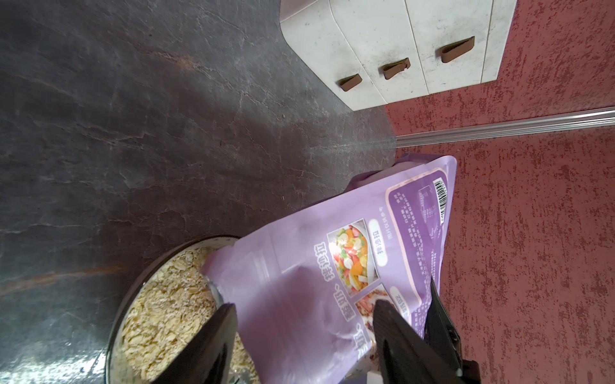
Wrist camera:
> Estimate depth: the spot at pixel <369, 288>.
14.0 centimeters.
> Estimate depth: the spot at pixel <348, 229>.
14.1 centimeters.
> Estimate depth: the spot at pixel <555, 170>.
60.7 centimeters.
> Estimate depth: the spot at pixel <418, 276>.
15.7 centimeters.
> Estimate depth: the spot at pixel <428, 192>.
18.2 centimeters.
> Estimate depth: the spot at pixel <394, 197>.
16.2 centimeters.
